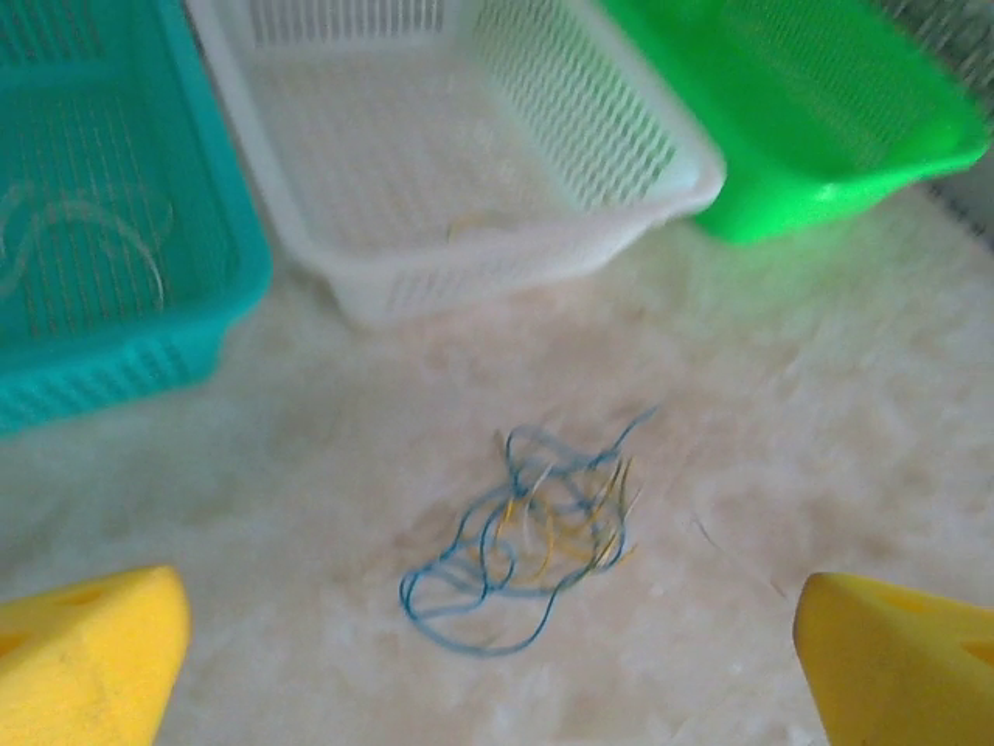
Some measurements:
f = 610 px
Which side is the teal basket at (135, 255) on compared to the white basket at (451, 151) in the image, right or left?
left
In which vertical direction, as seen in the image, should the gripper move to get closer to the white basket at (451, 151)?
up
